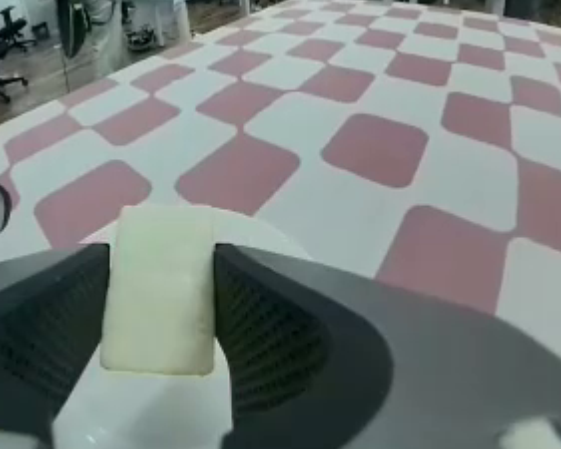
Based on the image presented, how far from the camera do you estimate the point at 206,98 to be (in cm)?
29.5

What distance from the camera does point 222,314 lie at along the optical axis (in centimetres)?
10.6

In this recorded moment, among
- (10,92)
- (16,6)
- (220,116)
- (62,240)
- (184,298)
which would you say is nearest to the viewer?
(184,298)

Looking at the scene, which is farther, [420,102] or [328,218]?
[420,102]

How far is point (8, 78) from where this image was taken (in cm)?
183.1

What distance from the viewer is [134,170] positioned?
218 mm

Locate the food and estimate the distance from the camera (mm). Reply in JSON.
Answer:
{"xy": [160, 300], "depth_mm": 101}

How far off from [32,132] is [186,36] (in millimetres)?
1561

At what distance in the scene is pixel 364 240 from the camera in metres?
0.187

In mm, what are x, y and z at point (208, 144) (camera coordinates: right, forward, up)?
(-57, 242, 64)

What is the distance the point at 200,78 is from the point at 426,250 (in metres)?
0.293

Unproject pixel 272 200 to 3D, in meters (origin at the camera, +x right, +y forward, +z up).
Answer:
(-0.005, 0.205, 0.015)

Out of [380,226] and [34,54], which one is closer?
[380,226]

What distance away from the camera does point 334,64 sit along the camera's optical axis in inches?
13.66

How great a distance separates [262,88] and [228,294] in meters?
0.265

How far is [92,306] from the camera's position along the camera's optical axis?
0.288ft

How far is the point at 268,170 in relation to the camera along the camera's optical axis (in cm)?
22.3

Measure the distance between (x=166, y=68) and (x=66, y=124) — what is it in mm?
166
